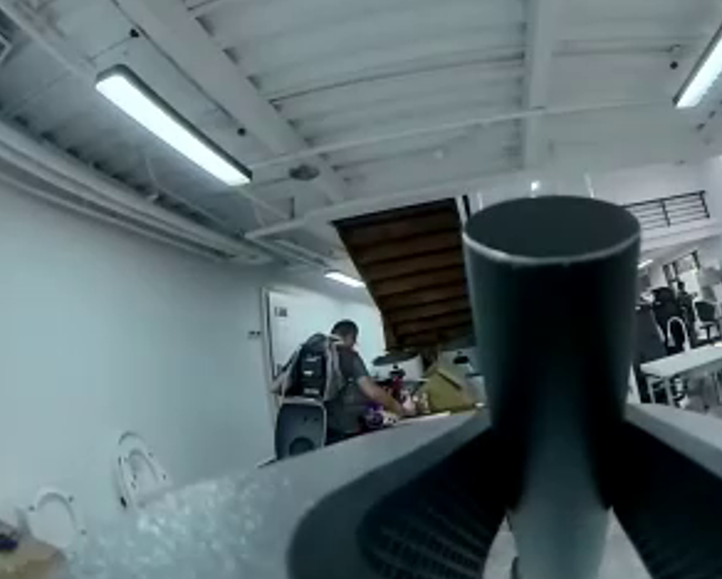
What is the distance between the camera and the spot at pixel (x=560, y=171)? ~2.86 metres
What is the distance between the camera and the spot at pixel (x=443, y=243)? ~4.12 metres
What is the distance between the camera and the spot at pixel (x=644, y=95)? ~1.97 metres
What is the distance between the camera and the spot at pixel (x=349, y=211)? ~3.59 metres
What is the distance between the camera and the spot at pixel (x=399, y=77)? ~2.11 metres
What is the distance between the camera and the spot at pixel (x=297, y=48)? ~1.91 metres
